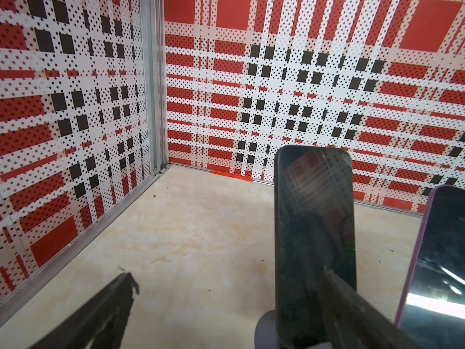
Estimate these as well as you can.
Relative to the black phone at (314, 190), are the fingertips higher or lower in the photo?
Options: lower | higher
lower
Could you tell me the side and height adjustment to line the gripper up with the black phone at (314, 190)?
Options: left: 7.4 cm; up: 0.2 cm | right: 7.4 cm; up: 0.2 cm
right: 7.4 cm; up: 0.2 cm
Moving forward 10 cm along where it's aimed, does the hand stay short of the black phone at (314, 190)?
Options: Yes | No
No
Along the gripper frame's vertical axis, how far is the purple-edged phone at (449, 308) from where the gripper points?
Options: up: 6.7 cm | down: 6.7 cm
down: 6.7 cm
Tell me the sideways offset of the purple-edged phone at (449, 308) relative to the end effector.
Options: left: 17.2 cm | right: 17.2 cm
right: 17.2 cm
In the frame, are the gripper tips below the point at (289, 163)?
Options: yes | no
yes
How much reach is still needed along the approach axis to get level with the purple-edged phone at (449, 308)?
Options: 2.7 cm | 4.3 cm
2.7 cm
